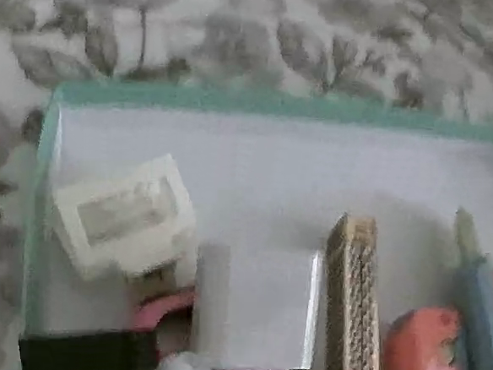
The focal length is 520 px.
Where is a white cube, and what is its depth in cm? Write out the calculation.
Pixel: (255, 307)
Endpoints: (196, 302), (317, 314)
Size in the image = sqrt((317 - 196)**2 + (314 - 302)**2) = 122 px
Physical size ~ 4.2 cm
Distance = focal length * physical size / size in the image = 520 * 4.2 / 122 = 17.9 cm
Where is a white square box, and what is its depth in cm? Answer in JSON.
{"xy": [125, 213], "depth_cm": 19.7}
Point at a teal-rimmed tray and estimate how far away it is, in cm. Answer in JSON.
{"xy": [286, 104], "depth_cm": 24.5}
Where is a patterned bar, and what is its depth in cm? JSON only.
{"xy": [351, 307], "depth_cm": 20.8}
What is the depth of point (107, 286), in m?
0.21
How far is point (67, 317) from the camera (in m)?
0.20
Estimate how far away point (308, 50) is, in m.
0.30
